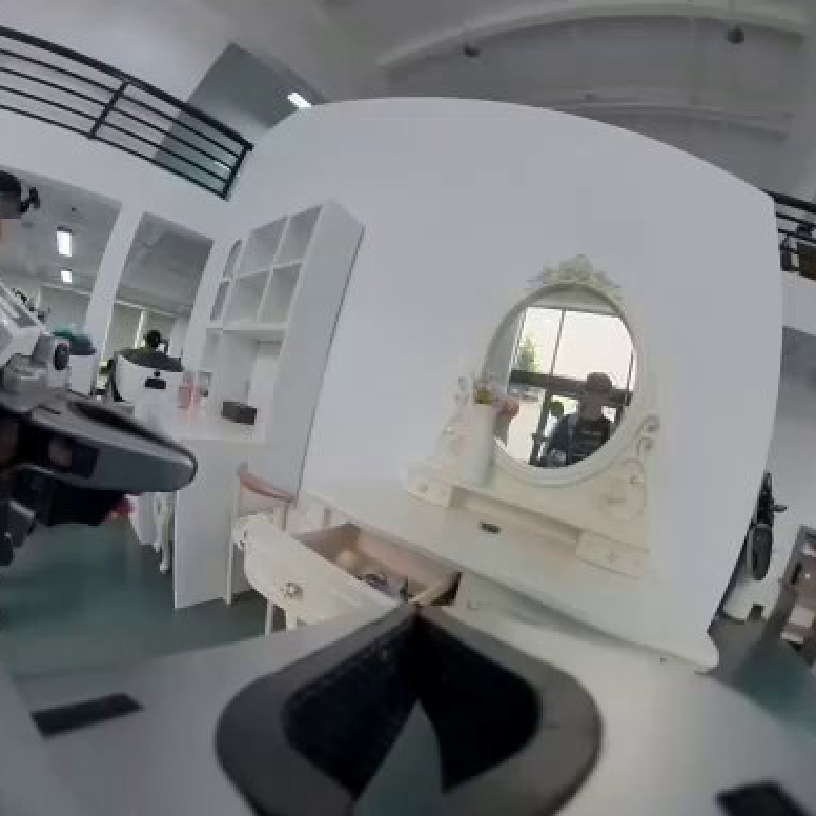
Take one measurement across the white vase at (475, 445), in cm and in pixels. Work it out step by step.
Real span ≈ 24.2 cm
Edges: (470, 485), (481, 403)
Span in pixels = √((481 − 470)² + (485 − 403)²) = 83 px
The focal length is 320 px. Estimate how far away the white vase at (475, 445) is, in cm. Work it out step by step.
Depth = focal length × real span / span in pixels = 320 × 24.2 / 83 = 93.3 cm
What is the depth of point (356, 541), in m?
0.813
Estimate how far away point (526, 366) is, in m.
0.974
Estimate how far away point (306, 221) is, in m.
1.279
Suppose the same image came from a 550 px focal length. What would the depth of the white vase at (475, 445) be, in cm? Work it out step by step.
Depth = focal length × real span / span in pixels = 550 × 24.2 / 83 = 160.4 cm
